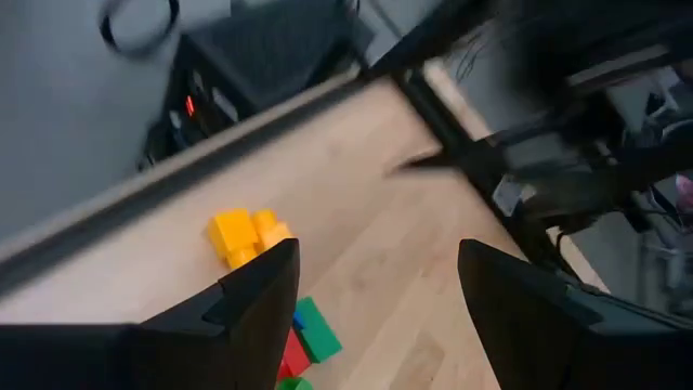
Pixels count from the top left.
Please tell me whether the spot at (33, 181) or the spot at (230, 343) is farther from the camera.

The spot at (33, 181) is farther.

Which would the camera see as farther away: the spot at (143, 144) or the spot at (314, 118)?

The spot at (143, 144) is deeper.

What is the depth value of the spot at (180, 185)? (Unit: inches)

13 inches.

Checking: how far is the spot at (356, 337) from the spot at (314, 118)? (Unit: inches)

11 inches or so.

How far back from the lens is the spot at (198, 154)? (Unit: inches)

Estimated at 14 inches.

How far away from the viewer does the spot at (356, 337) sit? (Unit: inches)

Maybe 15 inches.

